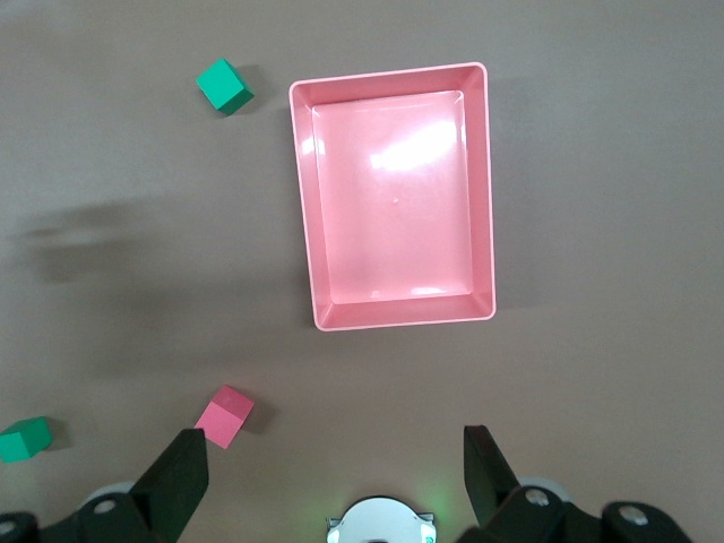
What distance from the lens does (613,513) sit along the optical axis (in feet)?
0.317

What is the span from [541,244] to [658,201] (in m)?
0.176

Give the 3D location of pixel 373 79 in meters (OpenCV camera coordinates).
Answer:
(0.012, -0.245, 0.551)

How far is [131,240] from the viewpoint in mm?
685

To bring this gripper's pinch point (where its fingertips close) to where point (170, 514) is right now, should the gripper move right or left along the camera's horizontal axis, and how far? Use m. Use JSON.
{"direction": "left", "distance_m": 0.044}

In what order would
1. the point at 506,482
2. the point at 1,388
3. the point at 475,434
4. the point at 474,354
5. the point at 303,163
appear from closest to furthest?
the point at 506,482, the point at 475,434, the point at 303,163, the point at 474,354, the point at 1,388

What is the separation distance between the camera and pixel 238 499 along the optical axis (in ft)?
2.525

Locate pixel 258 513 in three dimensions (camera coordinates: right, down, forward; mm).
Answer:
(-189, 427, 773)

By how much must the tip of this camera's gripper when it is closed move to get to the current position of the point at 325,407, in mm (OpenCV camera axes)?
(-54, 163, 560)

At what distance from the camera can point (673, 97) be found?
601mm

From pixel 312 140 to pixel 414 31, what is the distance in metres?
0.206

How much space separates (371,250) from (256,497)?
484 mm

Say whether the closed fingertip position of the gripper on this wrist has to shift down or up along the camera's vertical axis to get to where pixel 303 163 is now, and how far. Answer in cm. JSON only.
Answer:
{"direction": "up", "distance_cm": 20.6}

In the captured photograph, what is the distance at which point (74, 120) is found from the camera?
65.3 cm

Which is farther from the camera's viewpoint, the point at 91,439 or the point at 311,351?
the point at 91,439

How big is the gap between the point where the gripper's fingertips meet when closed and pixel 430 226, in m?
0.521

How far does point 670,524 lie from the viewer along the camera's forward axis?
0.307 ft

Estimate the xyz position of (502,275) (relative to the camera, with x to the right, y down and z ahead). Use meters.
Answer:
(0.210, 0.003, 0.664)

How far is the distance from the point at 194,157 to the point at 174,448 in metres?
0.602

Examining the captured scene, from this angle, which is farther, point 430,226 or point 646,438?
point 646,438

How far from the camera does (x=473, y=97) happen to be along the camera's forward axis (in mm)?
570

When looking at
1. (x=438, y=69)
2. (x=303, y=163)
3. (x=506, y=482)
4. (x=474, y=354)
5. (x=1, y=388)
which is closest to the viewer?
(x=506, y=482)

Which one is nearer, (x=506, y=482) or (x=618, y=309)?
(x=506, y=482)

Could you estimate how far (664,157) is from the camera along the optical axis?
2.026 ft

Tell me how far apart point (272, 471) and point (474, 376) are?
384 mm

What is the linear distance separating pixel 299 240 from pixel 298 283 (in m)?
0.068

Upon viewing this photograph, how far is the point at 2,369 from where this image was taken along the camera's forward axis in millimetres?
742
